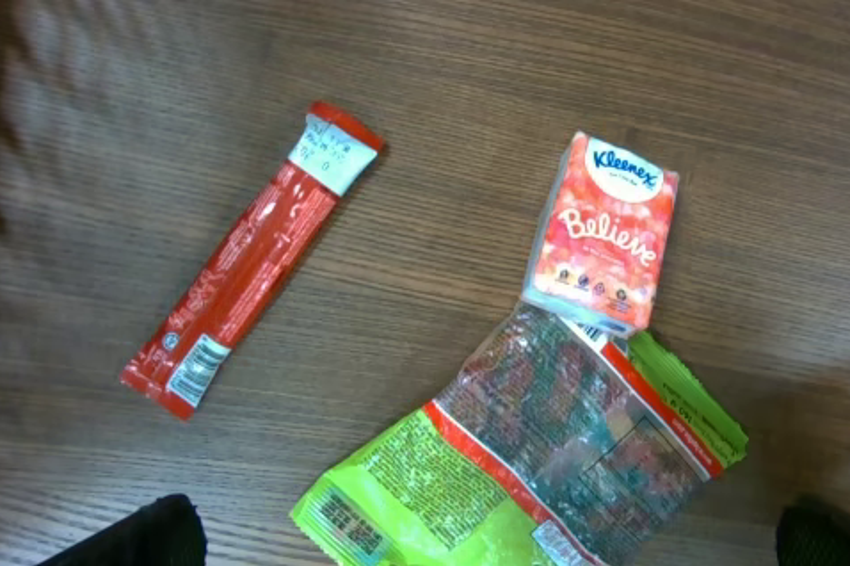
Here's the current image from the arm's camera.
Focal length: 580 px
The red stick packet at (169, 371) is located 21 cm from the end effector's fingertips.
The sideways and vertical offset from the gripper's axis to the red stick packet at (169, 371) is 14 cm left and 6 cm down.
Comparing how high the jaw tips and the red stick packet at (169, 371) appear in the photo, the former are lower.
